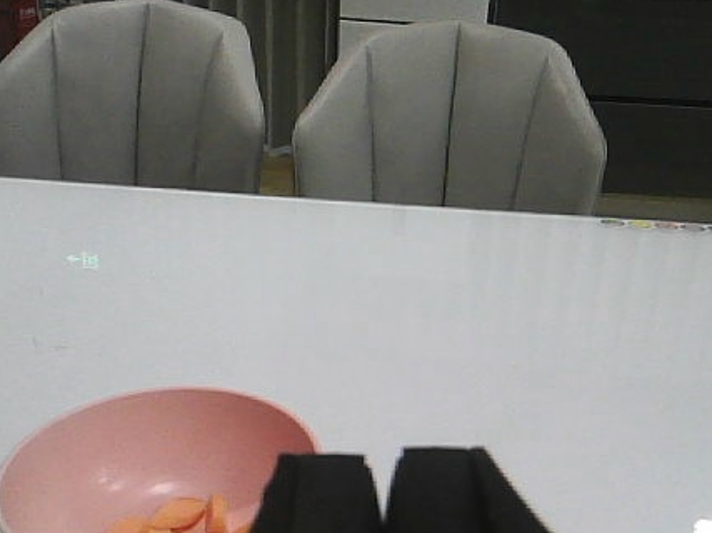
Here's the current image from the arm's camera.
Operator: Give an estimate of the distance between the surface at [237, 352] and the surface at [464, 215]. Give it in cm.
Robot: Roughly 39.3 centimetres
Operator: Measure how far the surface at [289, 308] and the surface at [232, 95] are from each other. Give it in cm.
Robot: Roughly 75.1 centimetres
Operator: The surface at [471, 69] is how far from the surface at [422, 84]? Give it in cm.
Robot: Roughly 8.1 centimetres
Operator: Depth of the surface at [232, 95] from the viewer? Give it in cm.
Robot: Roughly 132.0 centimetres
Operator: Could you estimate how far the surface at [289, 308] is from the camera? Give it in cm.
Robot: Roughly 65.0 centimetres
Operator: Along the viewing direction, how far away is the surface at [422, 84]? Give it in cm.
Robot: Roughly 133.9 centimetres
